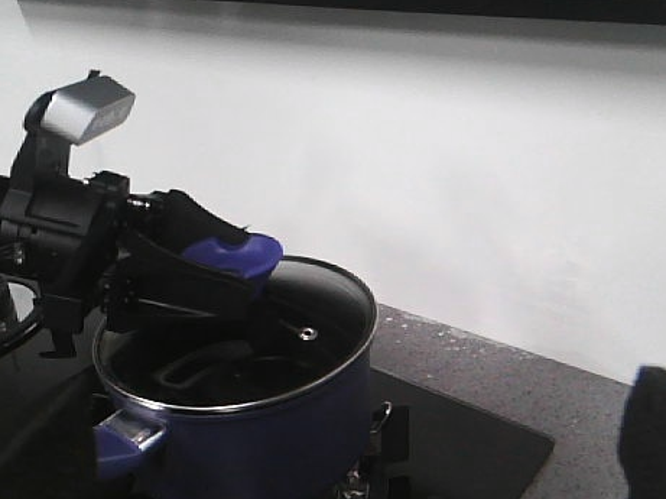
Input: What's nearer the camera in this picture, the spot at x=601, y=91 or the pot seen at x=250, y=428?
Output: the pot seen at x=250, y=428
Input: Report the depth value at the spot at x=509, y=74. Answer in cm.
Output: ~53.3 cm
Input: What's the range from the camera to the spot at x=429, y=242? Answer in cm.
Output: ~64.7 cm
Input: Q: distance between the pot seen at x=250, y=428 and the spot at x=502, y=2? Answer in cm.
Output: ~30.8 cm
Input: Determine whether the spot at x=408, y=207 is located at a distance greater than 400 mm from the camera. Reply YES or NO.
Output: YES
